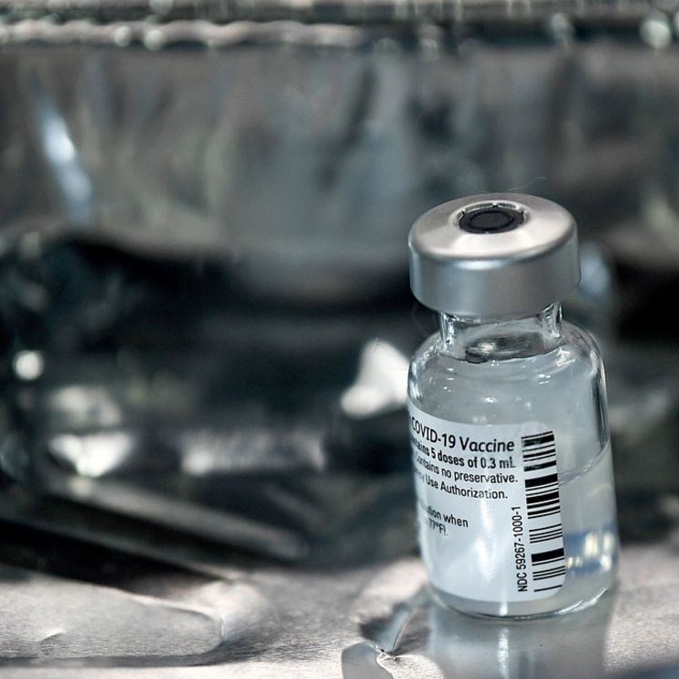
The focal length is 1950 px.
### The vial neck: more than 0.2 meters from the lens or not? Return JSON.
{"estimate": false}

### So how far away from us is the vial shoulder in this picture? Give it in m. Return JSON.
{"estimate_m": 0.16}

### Roughly how far is the barcode seen at (544, 511) from the silver aluminum cap seen at (493, 255) in the actual scene? Give it in m. Return JSON.
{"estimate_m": 0.02}

### Tell me: point (618, 260) or the glass vial seen at (507, 415), which is nearer the camera? Return JSON.
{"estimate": "glass vial seen at (507, 415)"}

### does the vial label seen at (490, 508) sit closer to the lens than point (37, 196) does
Return JSON.
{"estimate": true}

### how far the vial shoulder seen at (504, 379) from the vial label seen at (490, 508)
Give it in m. Return JSON.
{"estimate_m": 0.01}

